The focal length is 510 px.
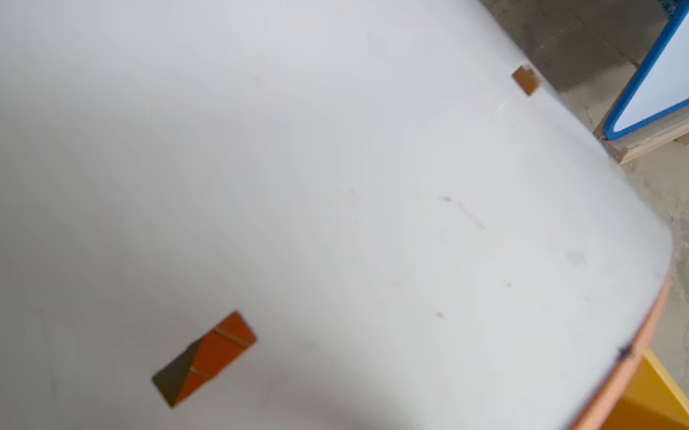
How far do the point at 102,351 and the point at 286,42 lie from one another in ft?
0.251

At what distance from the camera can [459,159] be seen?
128mm

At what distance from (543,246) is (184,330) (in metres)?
0.084

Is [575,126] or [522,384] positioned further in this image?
[575,126]

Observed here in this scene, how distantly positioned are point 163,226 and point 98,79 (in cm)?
3.4

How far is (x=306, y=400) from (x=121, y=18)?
0.086m

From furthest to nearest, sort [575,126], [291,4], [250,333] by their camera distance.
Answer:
[575,126], [291,4], [250,333]

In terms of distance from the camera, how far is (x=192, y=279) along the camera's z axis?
9.9 centimetres

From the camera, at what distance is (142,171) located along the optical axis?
10.1 centimetres

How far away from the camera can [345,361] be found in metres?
0.102

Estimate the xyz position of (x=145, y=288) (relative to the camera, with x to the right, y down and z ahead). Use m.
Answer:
(-0.041, 0.014, 0.098)

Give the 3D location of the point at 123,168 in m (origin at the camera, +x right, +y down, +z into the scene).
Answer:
(-0.047, -0.009, 0.101)

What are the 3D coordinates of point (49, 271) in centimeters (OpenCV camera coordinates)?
(-6.2, 1.1, 9.8)

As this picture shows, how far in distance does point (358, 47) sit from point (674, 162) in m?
0.535

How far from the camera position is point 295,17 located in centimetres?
12.1

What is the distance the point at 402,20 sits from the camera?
0.452 ft

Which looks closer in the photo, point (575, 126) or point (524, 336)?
point (524, 336)

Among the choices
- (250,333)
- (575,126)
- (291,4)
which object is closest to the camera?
(250,333)

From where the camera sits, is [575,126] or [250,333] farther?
[575,126]

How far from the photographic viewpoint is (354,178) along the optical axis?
0.116 m

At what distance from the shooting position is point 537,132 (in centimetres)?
14.5

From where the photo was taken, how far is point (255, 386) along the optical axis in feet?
0.321

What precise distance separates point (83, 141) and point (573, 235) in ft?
0.379
